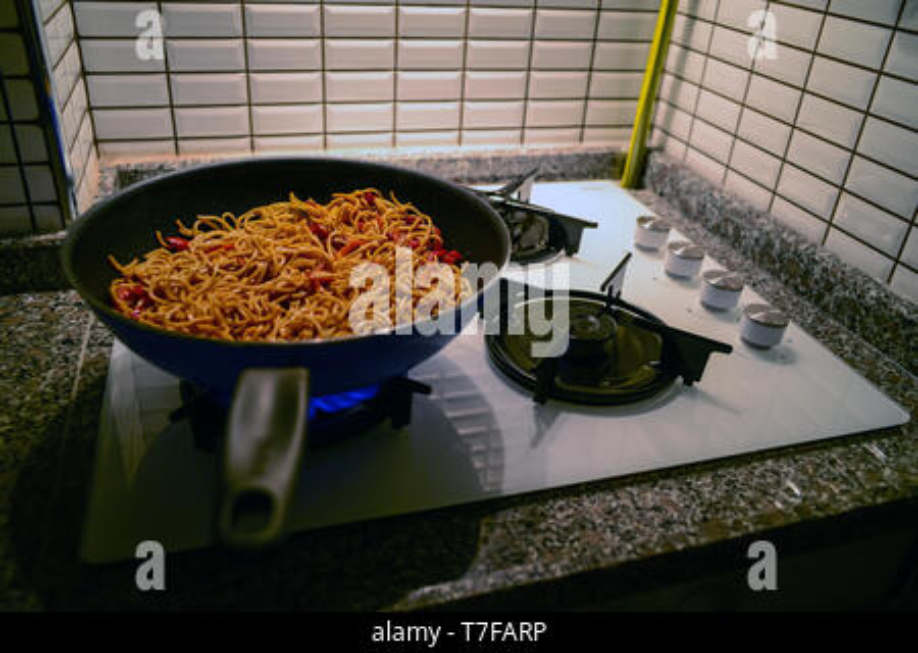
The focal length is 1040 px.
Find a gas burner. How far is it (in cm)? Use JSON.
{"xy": [321, 413], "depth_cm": 72.0}
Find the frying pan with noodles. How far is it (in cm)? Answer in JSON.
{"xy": [270, 366], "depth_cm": 60.8}
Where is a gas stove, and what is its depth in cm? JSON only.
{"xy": [498, 403], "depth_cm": 78.3}
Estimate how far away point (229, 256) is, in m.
0.77
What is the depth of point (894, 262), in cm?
87.8
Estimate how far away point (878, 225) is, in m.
0.89
